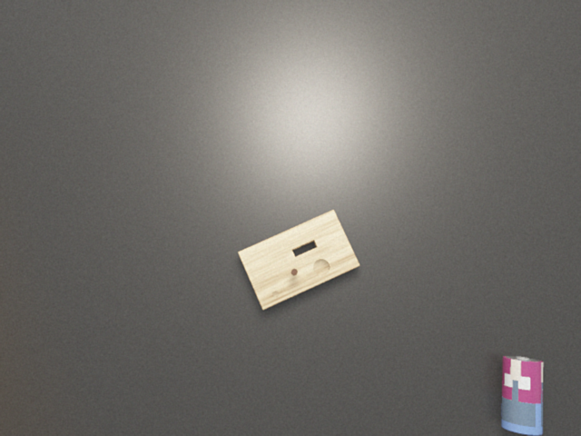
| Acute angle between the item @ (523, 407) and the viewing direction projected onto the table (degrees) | 5 |
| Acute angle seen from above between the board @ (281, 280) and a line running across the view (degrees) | 24 |
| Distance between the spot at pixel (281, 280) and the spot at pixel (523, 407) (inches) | 9 |
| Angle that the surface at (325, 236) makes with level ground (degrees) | 0 |
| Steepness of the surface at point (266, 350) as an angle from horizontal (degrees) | 0 |
